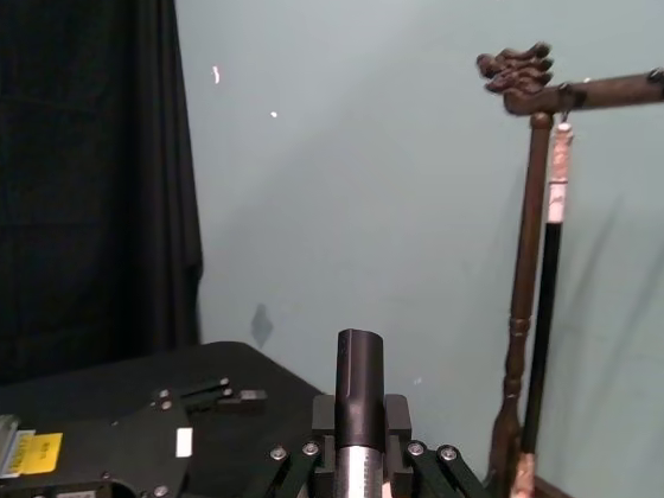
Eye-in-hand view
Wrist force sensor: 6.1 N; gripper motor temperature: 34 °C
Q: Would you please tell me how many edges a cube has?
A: A cube has twelve edges.
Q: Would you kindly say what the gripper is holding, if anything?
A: It is holding an upright cylindrical object with a black upper part and a lighter lower part, which looks like a marker.
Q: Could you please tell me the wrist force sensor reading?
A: 6.1 N
Q: Taking pixel (623, 190) as the reference, how far behind it is pixel (300, 327) in depth, in cm? Just the number.
A: 33.1
Q: How far is the dark marker located at (361, 421) from where the picture was taken, in cm? Just the number.
A: 15.2
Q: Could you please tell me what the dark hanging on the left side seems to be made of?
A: It seems to be made of black fabric.
Q: Along the viewing direction, how far away is pixel (502, 439), in cm? Just the number.
A: 30.3
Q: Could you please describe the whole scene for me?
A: A robot gripper is in the foreground in front of a pale blue-green wall with a few marks on it. Black fabric hangs on the left above a dark surface with part of another mechanical device on it. On the right stands a carved dark wooden frame with a slim black and light-coloured rod hanging from it.
Q: Camera-to-pixel (254, 155) range, in cm? Just the number.
A: 72.7
